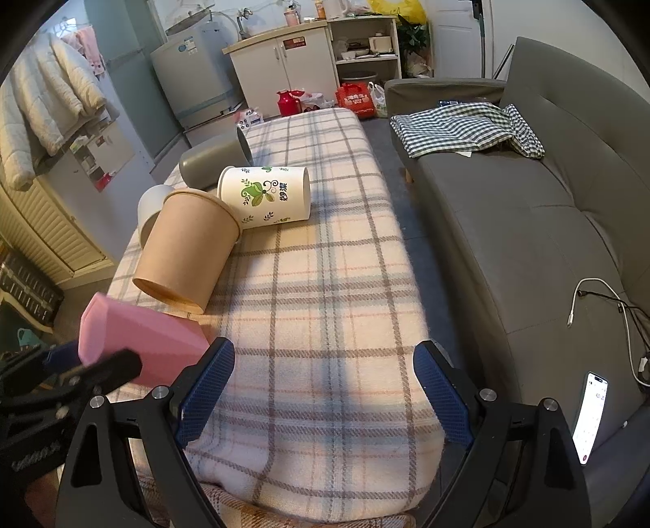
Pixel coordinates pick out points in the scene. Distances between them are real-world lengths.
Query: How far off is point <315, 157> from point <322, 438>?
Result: 331 millimetres
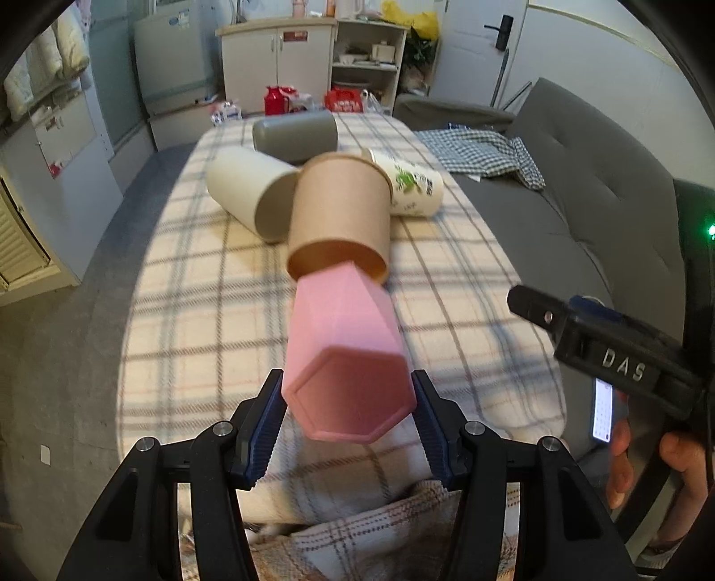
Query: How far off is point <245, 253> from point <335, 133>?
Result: 197 millimetres
